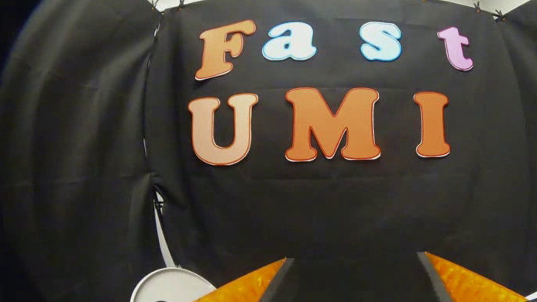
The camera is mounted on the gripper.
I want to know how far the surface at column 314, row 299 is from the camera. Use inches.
42.2 inches

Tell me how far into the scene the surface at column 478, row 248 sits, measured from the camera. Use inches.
32.0 inches

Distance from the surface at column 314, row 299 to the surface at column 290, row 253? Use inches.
13.3 inches

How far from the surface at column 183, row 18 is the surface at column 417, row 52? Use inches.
54.3 inches

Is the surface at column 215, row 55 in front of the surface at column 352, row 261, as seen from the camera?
No

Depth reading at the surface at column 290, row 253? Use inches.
42.8 inches

